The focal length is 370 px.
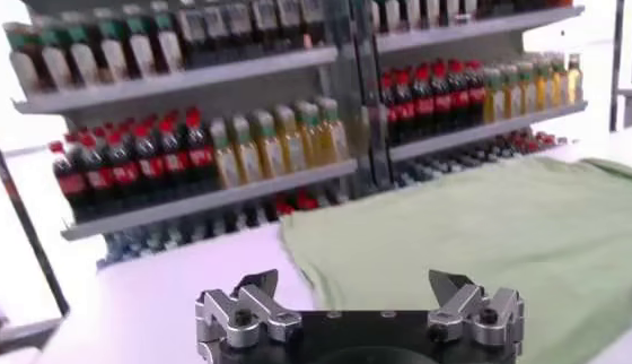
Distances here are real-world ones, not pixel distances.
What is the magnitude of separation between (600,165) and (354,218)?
1.423 ft

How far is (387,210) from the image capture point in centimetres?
58.5

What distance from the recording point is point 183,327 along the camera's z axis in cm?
41.1

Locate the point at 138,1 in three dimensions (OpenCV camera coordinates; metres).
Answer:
(-0.467, -0.473, 0.993)

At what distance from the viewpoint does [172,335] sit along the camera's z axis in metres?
0.40

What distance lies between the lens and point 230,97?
1099 millimetres

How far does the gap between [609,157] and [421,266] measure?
482 mm

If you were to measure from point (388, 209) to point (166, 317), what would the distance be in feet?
1.14

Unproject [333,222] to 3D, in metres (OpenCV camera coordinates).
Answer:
(0.028, 0.063, 0.581)

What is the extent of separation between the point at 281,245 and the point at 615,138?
0.71m

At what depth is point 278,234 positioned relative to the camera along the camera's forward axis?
0.57m

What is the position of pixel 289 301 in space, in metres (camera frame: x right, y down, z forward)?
(-0.030, 0.135, 0.422)

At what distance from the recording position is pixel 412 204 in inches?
23.50

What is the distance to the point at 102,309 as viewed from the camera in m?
0.47

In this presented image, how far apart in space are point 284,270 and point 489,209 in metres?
0.31

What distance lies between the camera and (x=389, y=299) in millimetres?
394

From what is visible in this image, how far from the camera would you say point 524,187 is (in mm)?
586

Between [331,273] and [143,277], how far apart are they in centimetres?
26.4
